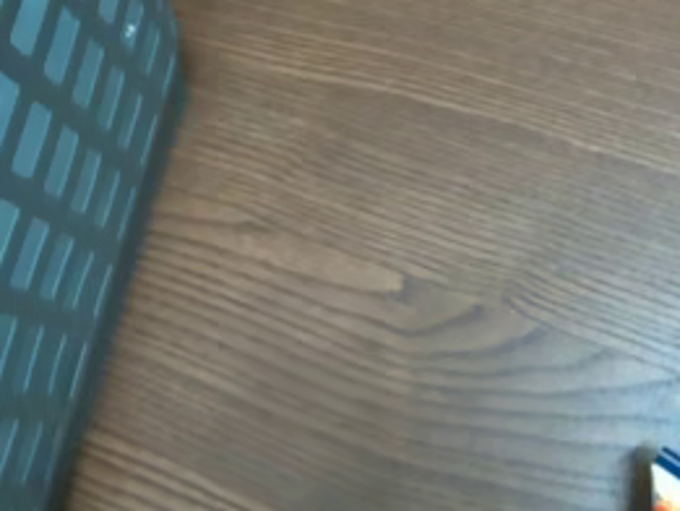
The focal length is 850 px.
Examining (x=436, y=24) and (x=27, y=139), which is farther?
(x=436, y=24)

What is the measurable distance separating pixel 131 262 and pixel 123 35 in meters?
0.117

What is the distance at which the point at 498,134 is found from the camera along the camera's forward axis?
0.416 metres

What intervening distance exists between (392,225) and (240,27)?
142 mm

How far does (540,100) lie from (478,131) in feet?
0.114

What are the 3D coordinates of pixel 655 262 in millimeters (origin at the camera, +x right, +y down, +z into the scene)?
(147, 3, 386)

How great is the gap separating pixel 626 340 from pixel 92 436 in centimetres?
25.8

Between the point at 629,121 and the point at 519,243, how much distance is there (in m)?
0.082

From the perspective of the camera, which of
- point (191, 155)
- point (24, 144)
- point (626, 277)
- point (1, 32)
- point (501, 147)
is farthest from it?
point (191, 155)

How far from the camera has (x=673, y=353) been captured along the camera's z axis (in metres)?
0.374

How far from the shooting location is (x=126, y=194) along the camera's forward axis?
391 millimetres

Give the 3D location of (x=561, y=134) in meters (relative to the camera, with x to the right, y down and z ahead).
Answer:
(0.109, -0.060, 0.410)

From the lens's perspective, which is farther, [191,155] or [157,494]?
[191,155]

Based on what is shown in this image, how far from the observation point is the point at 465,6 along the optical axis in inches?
17.23

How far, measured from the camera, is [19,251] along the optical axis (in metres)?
0.308

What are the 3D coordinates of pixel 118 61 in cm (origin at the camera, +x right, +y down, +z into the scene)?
(-9.1, -8.0, 35.4)

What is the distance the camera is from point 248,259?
426 millimetres

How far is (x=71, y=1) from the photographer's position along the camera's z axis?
1.009 feet

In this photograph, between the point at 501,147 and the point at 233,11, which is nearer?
the point at 501,147

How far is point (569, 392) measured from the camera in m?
0.379

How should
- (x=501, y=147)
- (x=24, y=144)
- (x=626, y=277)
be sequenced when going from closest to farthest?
(x=24, y=144), (x=626, y=277), (x=501, y=147)

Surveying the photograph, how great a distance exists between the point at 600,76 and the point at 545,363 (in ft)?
0.478

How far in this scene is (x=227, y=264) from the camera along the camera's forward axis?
42.8 centimetres
